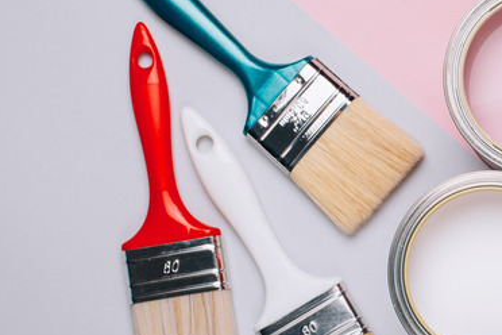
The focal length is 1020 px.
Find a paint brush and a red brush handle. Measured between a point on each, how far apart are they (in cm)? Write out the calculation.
Paint brush: pixel (172, 253), depth ~ 60.1 cm
Red brush handle: pixel (158, 150), depth ~ 60.8 cm
Gap across the image ~ 6.2 cm
Depth gap = 60.8 - 60.1 = 0.7 cm
Total distance = sqrt(gap across the image**2 + depth gap**2) = sqrt(6.2**2 + 0.7**2) = 6.2 cm
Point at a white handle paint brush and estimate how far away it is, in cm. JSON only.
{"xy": [300, 311], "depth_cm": 59.7}
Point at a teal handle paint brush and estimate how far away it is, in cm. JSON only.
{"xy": [294, 110], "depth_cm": 59.4}
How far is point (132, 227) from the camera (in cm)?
62.2
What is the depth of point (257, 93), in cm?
60.0
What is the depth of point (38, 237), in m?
0.63
